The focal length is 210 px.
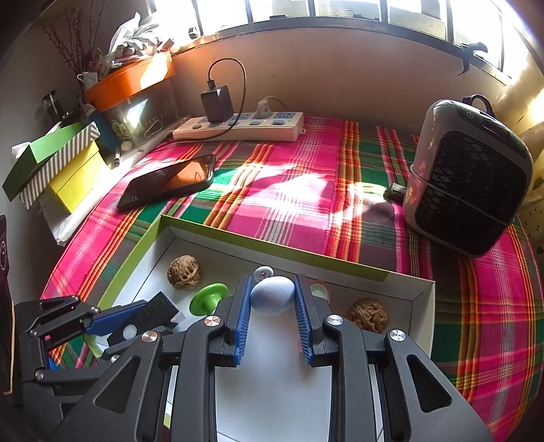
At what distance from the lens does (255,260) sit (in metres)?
0.17

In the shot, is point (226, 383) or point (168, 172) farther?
point (168, 172)

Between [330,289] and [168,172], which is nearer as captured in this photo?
[330,289]

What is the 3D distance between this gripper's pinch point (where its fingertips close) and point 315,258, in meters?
0.04

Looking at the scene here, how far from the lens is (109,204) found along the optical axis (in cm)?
28.1

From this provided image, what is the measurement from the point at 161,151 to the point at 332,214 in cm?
36.8

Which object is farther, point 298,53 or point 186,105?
point 186,105

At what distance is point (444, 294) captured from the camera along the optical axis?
13.1 centimetres

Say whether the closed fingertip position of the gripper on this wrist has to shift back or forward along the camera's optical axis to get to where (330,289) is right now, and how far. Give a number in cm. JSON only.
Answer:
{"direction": "forward", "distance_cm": 2.4}

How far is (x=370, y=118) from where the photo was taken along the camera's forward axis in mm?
352

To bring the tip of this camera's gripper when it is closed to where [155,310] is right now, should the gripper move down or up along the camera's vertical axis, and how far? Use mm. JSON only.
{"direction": "down", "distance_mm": 21}

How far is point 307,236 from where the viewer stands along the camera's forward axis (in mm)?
191

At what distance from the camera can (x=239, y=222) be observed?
212 millimetres

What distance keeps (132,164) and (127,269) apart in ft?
1.11

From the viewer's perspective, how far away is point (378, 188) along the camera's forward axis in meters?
0.22

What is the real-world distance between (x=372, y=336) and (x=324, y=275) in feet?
0.27

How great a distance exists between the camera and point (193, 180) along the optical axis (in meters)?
0.26

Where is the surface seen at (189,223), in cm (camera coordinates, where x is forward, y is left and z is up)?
(17.3, 7.0, 0.4)

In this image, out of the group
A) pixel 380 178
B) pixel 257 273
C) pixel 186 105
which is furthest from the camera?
pixel 186 105

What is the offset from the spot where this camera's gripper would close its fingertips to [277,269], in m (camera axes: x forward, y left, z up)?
(0.042, -0.005, 0.003)

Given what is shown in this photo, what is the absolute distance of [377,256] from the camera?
0.551 feet

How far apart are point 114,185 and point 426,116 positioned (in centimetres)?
48.0

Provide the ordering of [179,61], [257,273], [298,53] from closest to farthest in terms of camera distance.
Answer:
[257,273], [298,53], [179,61]

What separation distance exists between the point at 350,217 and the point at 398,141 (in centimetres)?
22.2

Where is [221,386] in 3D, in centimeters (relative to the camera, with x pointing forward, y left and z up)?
(11.5, 3.5, -11.3)

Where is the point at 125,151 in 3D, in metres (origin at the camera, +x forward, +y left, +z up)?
(0.418, 0.370, 0.197)

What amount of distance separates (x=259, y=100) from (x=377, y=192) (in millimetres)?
357
